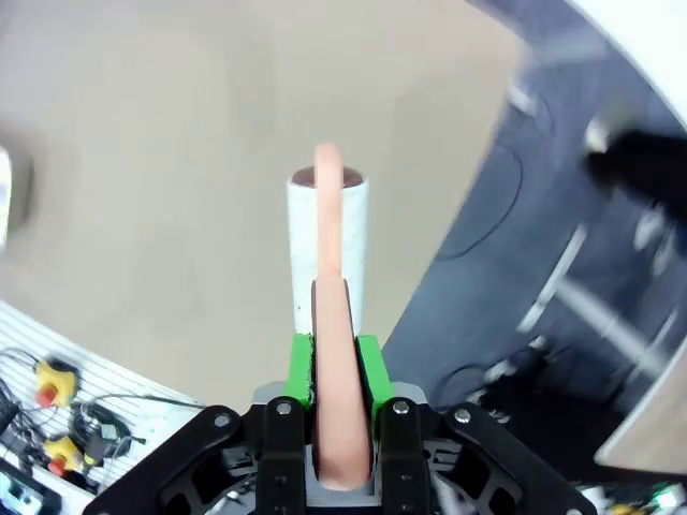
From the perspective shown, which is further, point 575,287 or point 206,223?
point 575,287

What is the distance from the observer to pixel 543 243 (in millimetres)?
1453

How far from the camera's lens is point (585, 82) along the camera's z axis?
1239mm

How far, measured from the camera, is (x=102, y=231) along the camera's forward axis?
40.9 centimetres

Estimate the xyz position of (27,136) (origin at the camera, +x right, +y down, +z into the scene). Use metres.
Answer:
(-0.403, -0.161, 0.357)

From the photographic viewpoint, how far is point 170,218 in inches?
16.30

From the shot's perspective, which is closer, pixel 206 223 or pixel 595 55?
pixel 206 223

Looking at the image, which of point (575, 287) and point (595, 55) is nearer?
point (595, 55)

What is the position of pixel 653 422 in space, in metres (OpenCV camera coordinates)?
(0.946, 0.486, 0.851)

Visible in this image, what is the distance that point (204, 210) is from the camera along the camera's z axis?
16.37 inches

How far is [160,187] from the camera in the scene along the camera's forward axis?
0.402 metres

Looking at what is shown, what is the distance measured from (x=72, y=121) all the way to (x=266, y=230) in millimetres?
279

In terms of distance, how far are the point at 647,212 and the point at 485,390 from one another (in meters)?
1.163

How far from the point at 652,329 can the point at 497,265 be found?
121.1cm

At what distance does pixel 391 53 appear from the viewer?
0.377 m

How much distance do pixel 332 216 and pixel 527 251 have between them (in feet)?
4.865

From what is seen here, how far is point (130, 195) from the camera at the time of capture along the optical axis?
40.0cm

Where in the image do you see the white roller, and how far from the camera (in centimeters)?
(303, 247), 20.2 centimeters
